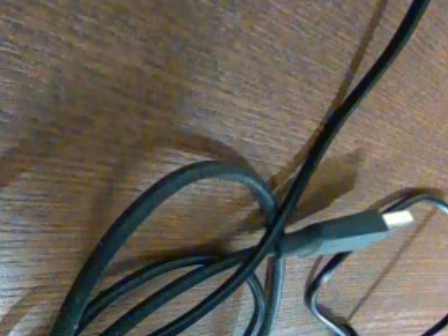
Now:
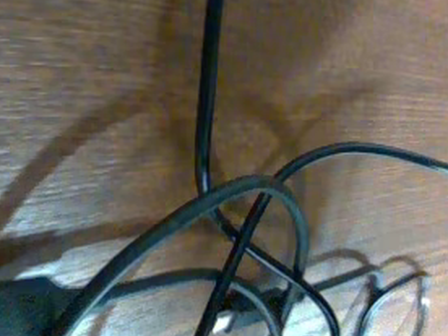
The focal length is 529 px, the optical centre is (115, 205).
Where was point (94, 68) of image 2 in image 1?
[312, 117]
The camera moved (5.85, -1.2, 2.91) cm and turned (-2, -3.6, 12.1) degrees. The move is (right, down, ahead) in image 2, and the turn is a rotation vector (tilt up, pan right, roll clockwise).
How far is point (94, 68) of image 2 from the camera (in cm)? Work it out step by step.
Same point in image 1: (312, 117)
Lens distortion: small
With the camera's turn undone = (312, 117) rotated by (2, 3.6, -12.1) degrees = (326, 51)
Shift in x = 326 - 94 = 232 px
Pixels from centre = 326 - 115 = 211 px
Depth = (focal length · move right - pixels from centre · move ahead) / shift = (529 · 5.85 - 211 · 2.91) / 232 = (3094.65 - 614.01) / 232 = 2480.64 / 232 = 10.7 cm
